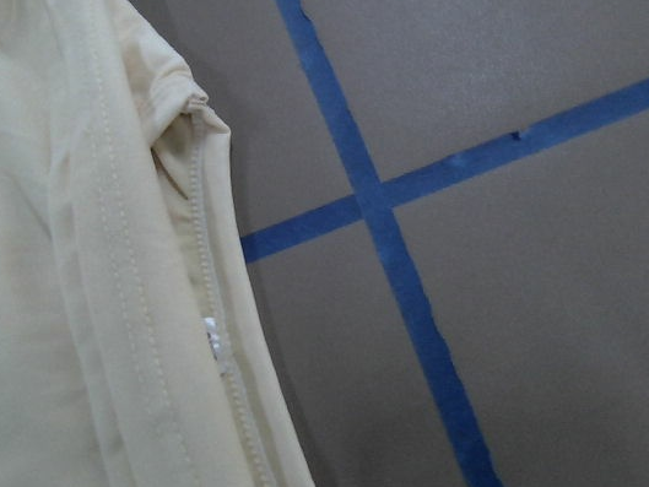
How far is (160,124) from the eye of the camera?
0.207 metres

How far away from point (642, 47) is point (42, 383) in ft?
0.775

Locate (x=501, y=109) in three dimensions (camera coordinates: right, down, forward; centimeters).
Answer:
(6.1, -4.6, 19.8)

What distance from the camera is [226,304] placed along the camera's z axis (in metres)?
0.193

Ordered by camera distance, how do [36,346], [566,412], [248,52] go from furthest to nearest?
[248,52], [36,346], [566,412]

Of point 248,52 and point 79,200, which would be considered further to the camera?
point 248,52

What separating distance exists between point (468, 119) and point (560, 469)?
0.378 ft

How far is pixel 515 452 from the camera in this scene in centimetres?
16.8

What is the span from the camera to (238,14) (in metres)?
0.227

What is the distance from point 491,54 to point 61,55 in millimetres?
163

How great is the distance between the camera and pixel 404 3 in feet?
0.708

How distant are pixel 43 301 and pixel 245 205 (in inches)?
3.22

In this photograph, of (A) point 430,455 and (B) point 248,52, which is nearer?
(A) point 430,455

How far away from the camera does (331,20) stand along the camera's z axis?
0.219 m

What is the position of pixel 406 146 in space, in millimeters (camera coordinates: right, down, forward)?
(29, -34, 200)

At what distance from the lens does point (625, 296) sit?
173 mm

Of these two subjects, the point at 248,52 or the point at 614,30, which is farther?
the point at 248,52

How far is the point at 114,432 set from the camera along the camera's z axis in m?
0.182

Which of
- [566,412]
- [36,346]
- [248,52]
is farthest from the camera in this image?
[248,52]

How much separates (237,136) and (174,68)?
35mm

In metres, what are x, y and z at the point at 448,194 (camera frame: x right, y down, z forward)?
(0.042, -0.017, 0.193)

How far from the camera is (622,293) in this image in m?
0.173

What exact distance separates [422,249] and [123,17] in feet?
0.497
